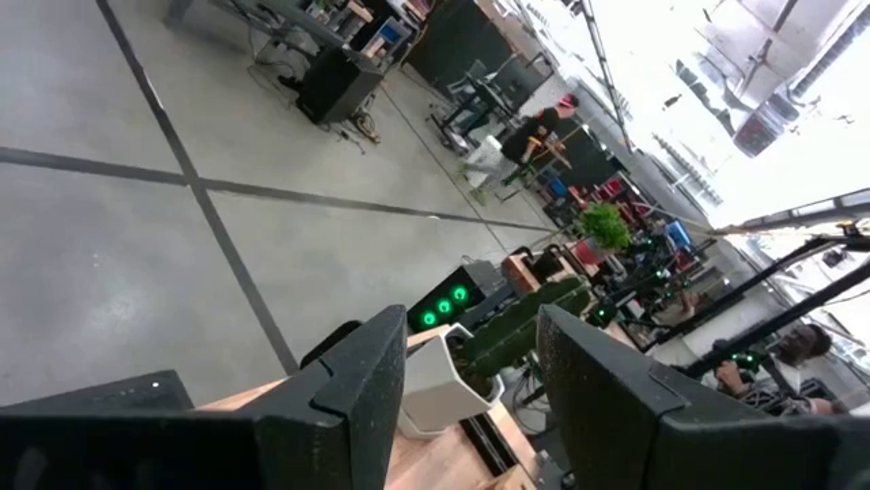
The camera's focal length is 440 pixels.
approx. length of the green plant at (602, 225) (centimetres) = 22.4
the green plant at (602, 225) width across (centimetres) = 14.7
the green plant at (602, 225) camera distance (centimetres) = 187.9
